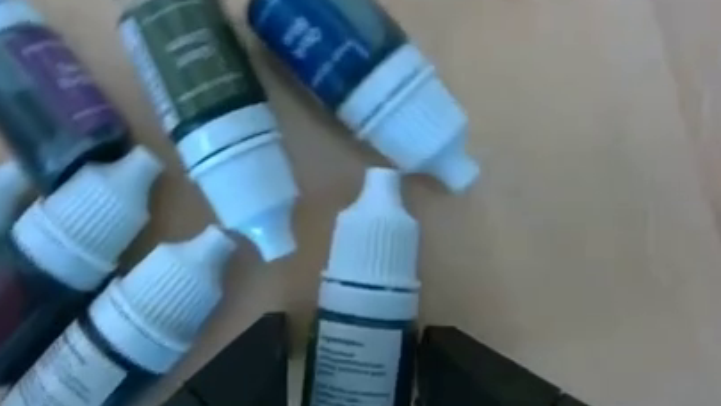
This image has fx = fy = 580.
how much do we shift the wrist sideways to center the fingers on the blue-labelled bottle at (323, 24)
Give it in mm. 7 to the left
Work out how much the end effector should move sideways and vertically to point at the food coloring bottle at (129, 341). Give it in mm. 40 to the left, 7 up
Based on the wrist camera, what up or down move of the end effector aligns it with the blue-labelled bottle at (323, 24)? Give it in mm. 57 up
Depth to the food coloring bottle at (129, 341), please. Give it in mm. 96
